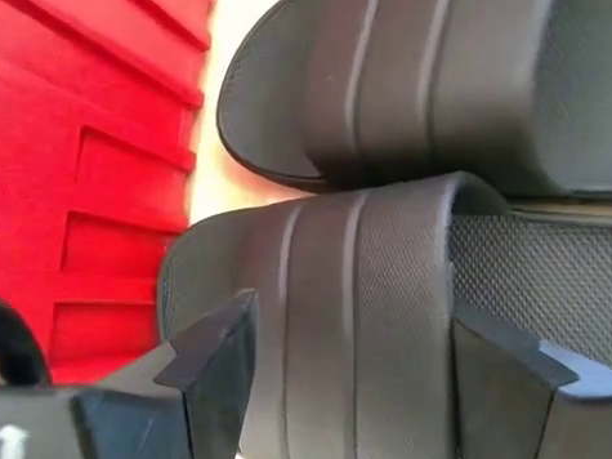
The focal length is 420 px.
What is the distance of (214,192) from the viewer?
205 mm

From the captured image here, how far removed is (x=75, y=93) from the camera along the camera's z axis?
0.148 m

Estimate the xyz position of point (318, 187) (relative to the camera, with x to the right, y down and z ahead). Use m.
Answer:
(0.005, -0.016, 0.163)

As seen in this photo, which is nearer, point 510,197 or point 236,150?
point 510,197

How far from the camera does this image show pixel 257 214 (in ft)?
0.484

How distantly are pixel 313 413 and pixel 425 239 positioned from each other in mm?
56

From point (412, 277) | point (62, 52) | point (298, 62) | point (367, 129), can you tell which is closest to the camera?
point (412, 277)

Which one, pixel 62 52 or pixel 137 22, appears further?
pixel 137 22

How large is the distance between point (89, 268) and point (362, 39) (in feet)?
0.406

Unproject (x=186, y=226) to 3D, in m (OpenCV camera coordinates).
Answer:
(-0.058, -0.002, 0.202)

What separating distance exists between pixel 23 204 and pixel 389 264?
0.115 metres

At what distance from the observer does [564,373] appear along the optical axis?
0.062 meters

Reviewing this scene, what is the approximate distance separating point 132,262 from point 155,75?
8.2 cm

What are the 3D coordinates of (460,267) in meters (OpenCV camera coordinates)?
(0.048, 0.012, 0.129)

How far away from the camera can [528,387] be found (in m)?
0.063

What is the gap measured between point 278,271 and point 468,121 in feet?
0.216

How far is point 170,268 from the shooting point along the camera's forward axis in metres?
0.175

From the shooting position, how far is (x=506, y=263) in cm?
12.3

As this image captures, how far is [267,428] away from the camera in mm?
123

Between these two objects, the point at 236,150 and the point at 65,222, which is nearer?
the point at 65,222

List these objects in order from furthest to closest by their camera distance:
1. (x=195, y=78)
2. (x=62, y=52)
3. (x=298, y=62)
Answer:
(x=195, y=78), (x=298, y=62), (x=62, y=52)

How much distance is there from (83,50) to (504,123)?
0.143 m

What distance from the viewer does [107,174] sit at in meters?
0.160
